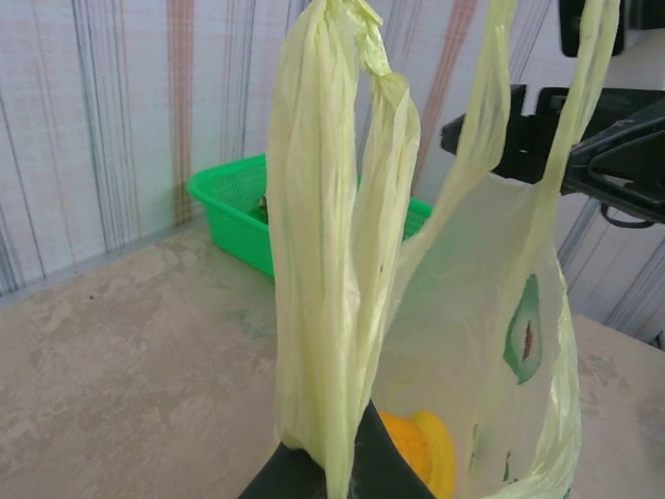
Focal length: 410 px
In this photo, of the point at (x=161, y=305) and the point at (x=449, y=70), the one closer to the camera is the point at (x=161, y=305).
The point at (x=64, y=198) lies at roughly 50.2 cm from the camera.
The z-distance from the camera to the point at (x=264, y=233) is 50.1 cm.
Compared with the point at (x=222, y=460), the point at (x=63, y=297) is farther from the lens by 12.5 cm.
